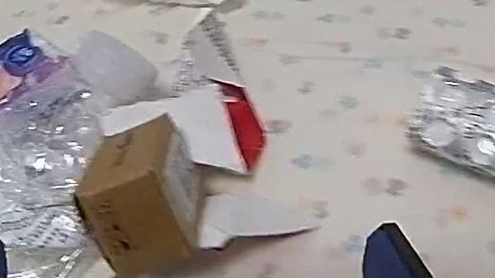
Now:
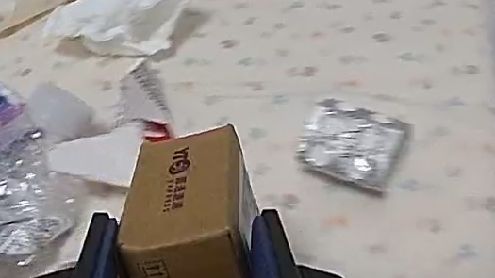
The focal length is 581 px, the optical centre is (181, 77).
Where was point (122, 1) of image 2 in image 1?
out of view
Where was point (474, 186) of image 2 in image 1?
out of view
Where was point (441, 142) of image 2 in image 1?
out of view
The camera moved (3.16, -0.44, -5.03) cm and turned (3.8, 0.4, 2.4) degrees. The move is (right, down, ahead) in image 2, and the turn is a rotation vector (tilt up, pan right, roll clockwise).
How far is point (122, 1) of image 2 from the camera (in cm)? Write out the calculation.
Same point in image 1: out of view, so can't triangulate
Depth ≈ 34.3 cm
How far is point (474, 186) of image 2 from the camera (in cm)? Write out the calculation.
Same point in image 1: out of view, so can't triangulate
Depth ≈ 22.9 cm
